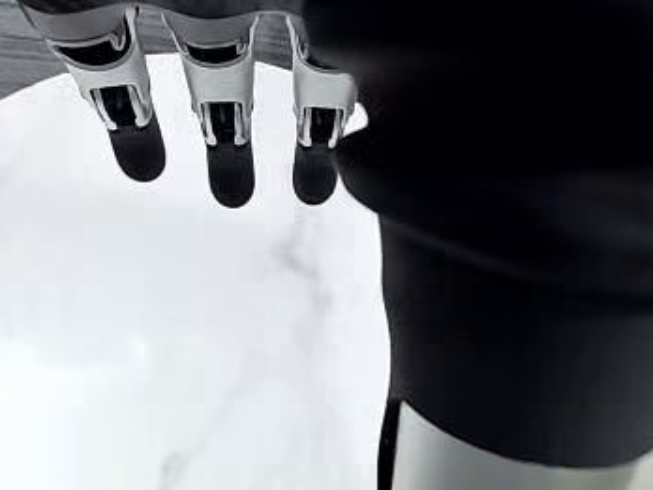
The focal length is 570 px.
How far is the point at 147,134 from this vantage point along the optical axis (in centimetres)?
17.9

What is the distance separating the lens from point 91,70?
0.15m

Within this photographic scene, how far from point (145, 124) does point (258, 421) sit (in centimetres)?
26.5

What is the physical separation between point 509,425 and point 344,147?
0.117ft

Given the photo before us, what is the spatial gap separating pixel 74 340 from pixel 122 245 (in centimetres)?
6.5

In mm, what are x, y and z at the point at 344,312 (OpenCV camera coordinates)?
(15, 57, 471)

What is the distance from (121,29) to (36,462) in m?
0.24

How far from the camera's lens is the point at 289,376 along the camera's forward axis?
415mm

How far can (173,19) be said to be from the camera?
0.404 ft

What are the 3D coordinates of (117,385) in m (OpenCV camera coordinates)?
(-0.121, 0.082, 0.325)

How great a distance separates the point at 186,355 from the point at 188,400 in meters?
0.03

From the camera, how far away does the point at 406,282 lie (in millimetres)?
62

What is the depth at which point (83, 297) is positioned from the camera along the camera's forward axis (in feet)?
1.06

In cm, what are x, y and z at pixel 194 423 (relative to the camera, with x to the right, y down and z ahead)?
(-8.4, 11.3, 35.3)

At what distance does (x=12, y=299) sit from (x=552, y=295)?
30.8 cm

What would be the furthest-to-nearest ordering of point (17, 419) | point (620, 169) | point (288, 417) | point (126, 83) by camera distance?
point (288, 417) → point (17, 419) → point (126, 83) → point (620, 169)

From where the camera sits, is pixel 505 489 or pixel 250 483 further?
pixel 250 483

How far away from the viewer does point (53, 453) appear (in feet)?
0.96

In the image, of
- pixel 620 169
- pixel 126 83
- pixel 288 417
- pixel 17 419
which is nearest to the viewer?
pixel 620 169

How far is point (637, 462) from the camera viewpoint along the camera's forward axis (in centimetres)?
6.3

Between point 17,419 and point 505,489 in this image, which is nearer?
point 505,489

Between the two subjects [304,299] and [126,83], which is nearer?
[126,83]

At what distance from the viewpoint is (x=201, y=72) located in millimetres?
163
